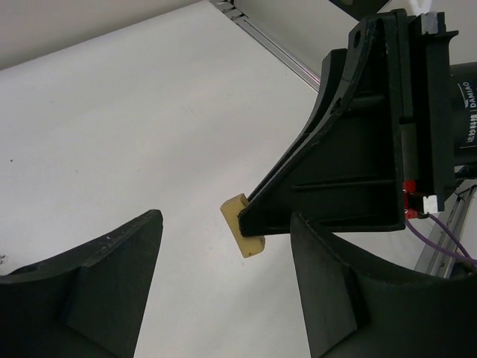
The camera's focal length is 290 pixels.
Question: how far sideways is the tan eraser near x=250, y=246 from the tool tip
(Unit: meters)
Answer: Around 0.014m to the right.

